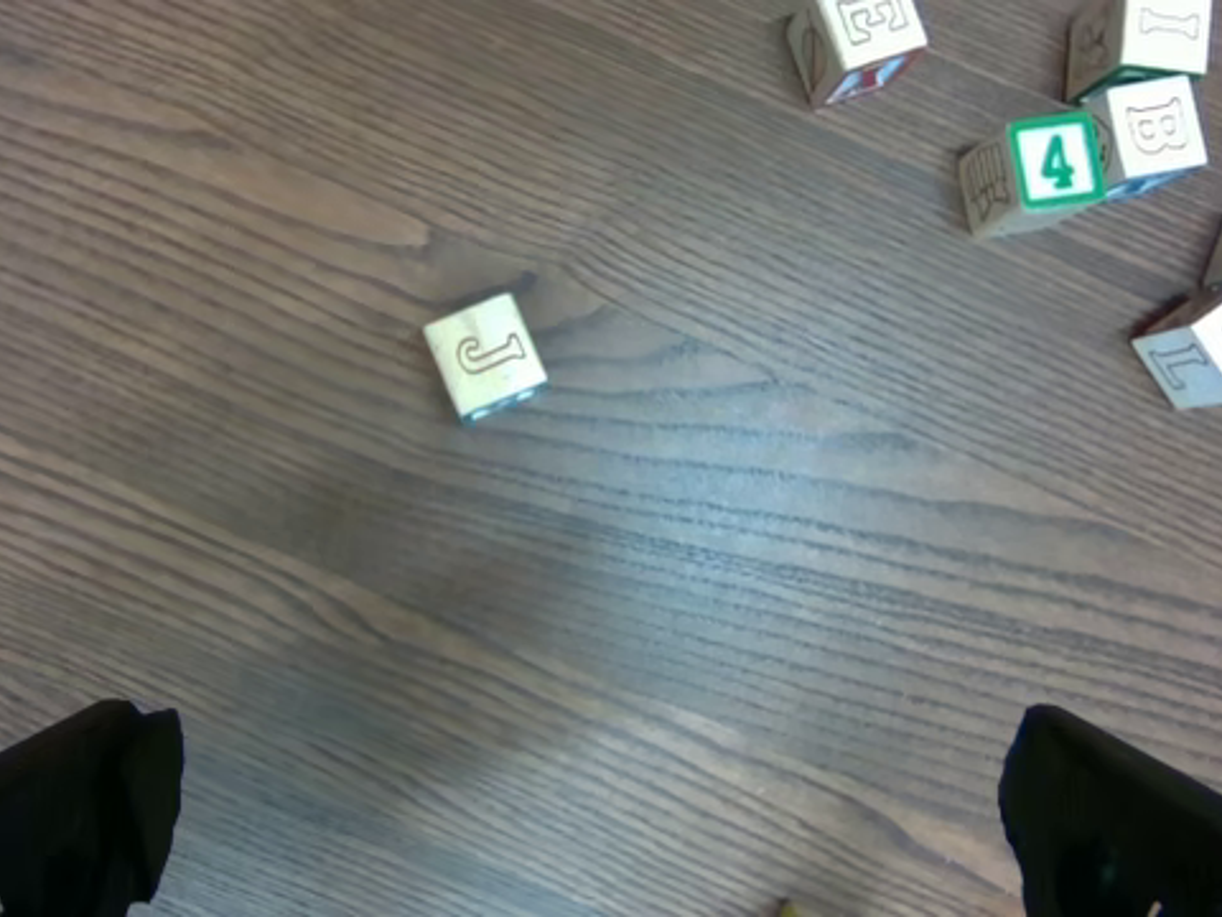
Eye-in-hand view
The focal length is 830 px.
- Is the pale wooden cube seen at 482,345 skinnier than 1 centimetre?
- No
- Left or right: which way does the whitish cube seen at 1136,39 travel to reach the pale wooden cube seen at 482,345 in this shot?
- Left
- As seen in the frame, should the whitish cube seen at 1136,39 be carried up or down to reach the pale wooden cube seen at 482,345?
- Down
